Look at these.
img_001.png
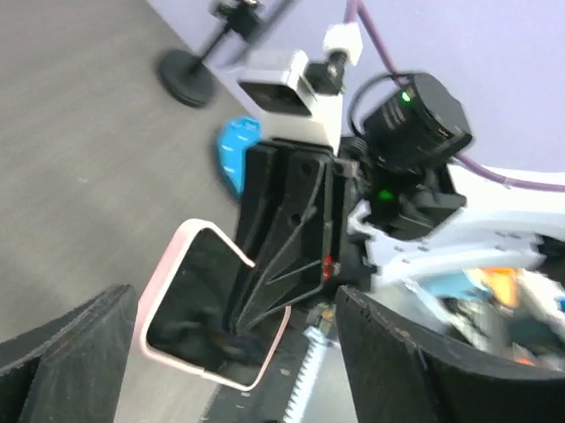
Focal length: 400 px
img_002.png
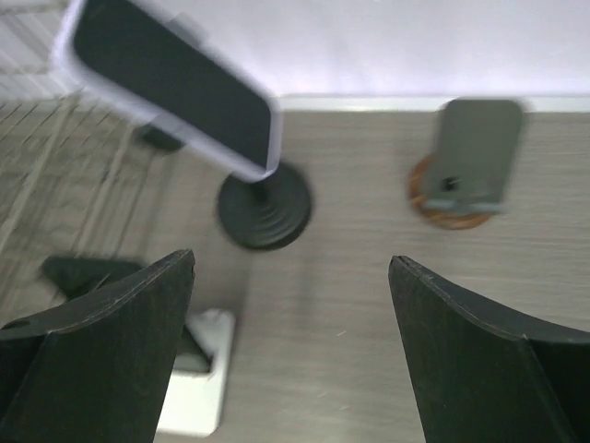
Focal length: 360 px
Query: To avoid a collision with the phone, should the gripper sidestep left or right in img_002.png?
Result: Right.
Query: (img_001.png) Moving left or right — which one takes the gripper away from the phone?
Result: Right.
